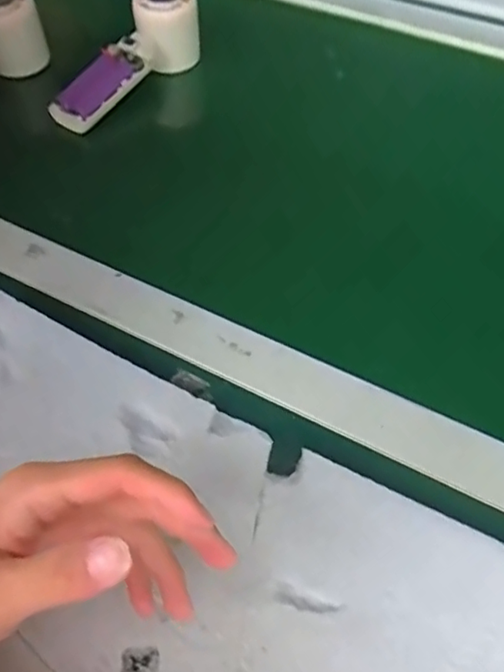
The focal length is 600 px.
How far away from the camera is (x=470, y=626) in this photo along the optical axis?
0.269 metres

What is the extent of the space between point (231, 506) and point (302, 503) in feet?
0.124

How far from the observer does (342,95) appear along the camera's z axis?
60.6 centimetres

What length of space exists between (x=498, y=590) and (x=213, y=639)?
139 mm

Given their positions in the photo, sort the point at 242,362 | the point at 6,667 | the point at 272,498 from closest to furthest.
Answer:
the point at 6,667
the point at 272,498
the point at 242,362

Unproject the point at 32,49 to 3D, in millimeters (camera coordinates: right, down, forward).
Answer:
(-201, -259, 573)

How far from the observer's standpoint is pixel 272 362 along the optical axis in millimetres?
379

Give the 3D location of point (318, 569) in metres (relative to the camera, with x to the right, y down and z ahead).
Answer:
(0.033, 0.116, 0.289)

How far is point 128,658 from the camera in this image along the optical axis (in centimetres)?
26.9

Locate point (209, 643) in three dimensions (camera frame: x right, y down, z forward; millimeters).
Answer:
(-20, 144, 268)

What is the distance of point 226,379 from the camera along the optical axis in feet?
1.224

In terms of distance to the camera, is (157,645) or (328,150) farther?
(328,150)

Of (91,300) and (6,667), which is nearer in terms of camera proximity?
(6,667)

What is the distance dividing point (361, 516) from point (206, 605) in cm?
9.1

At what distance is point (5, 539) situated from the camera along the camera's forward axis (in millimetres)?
214

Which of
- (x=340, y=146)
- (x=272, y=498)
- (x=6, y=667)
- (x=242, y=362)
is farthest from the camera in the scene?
(x=340, y=146)

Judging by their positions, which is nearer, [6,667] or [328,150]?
[6,667]

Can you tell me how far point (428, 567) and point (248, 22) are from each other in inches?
19.03

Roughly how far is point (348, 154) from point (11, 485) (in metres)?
0.523

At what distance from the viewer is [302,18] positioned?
1.819ft

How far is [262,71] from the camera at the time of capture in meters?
0.600

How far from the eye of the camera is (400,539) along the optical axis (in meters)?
0.297

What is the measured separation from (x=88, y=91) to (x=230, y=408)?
0.324 metres
